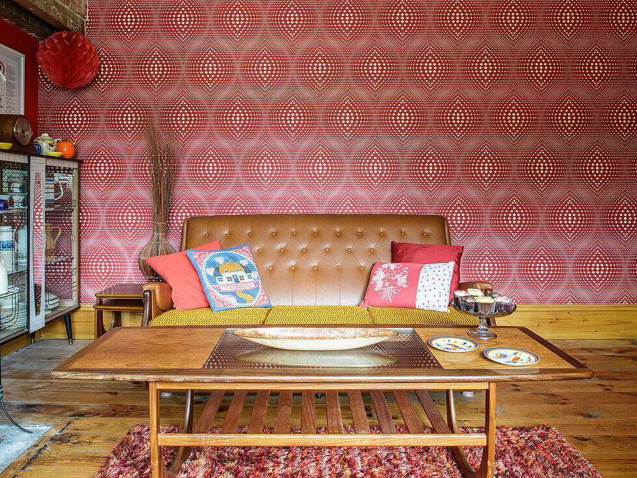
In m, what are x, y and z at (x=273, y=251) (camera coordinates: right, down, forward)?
(-0.30, 0.08, 2.99)

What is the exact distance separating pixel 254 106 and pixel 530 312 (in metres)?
2.64

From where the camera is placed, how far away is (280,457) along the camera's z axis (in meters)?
1.79

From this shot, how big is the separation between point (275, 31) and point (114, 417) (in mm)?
2807

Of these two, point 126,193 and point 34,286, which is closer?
point 34,286

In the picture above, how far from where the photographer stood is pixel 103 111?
11.3ft

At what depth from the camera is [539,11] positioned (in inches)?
136

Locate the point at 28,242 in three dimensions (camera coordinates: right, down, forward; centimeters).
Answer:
(-186, 2, 288)

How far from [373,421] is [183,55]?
2.91m

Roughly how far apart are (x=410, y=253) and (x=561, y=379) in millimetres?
1580

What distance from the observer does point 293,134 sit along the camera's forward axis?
3.43 meters

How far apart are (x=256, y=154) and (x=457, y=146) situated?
1538mm

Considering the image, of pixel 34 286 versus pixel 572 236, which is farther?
pixel 572 236

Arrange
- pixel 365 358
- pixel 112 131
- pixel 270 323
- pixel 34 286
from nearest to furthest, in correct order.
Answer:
pixel 365 358, pixel 270 323, pixel 34 286, pixel 112 131

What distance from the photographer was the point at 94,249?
11.4 feet

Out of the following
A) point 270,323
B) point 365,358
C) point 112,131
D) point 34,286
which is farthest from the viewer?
point 112,131

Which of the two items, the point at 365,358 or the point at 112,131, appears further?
the point at 112,131

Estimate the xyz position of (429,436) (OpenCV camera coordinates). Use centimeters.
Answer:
(35, 63, 144)

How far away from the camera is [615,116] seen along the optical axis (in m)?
3.48

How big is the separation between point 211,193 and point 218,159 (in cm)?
27

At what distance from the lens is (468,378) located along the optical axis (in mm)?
1311

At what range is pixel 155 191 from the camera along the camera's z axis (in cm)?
330

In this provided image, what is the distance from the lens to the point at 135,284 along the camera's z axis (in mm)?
3259
